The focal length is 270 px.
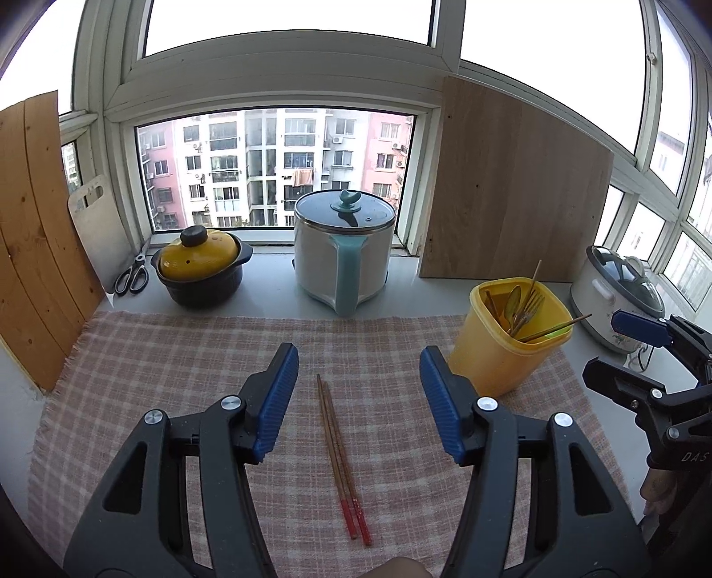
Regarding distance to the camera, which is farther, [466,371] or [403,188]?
[403,188]

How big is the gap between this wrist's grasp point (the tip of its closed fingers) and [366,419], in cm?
22.4

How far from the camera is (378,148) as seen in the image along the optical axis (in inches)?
21.18

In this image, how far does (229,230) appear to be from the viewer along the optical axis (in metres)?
0.593

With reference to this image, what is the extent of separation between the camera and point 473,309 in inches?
12.08

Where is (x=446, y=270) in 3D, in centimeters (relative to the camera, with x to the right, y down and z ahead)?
(18.9, -2.1, 56.0)

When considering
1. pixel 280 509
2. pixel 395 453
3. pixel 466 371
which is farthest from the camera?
pixel 466 371

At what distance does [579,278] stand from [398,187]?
19.41 inches

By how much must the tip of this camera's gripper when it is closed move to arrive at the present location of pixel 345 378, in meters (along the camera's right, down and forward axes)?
(-0.015, 0.096, 0.222)

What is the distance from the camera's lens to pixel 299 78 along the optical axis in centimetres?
36.8

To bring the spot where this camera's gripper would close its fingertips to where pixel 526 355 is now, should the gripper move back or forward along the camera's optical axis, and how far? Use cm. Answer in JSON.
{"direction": "forward", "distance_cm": 10.9}

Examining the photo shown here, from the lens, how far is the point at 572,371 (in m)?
0.365

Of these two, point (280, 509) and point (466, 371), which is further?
point (466, 371)

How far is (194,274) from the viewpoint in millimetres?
371

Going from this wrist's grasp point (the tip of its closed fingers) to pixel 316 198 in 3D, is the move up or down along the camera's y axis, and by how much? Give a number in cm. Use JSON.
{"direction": "up", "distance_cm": 17.9}

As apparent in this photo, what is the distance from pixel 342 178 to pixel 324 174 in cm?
4.2

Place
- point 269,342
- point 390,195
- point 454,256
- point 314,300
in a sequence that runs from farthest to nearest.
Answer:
point 390,195 → point 454,256 → point 314,300 → point 269,342

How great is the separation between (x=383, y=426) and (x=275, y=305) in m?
0.268

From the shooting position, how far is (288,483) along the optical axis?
230mm

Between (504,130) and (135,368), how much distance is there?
762 mm

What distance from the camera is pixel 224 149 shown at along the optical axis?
1.604 ft

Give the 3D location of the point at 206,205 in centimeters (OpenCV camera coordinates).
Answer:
(-35.4, -17.7, 55.8)

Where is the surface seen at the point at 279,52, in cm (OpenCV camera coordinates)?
(-13.4, -39.2, 33.3)

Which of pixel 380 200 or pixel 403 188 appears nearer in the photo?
pixel 380 200

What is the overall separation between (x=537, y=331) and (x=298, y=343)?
356 millimetres

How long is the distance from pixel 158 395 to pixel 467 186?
621mm

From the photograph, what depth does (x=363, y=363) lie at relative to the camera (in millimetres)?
377
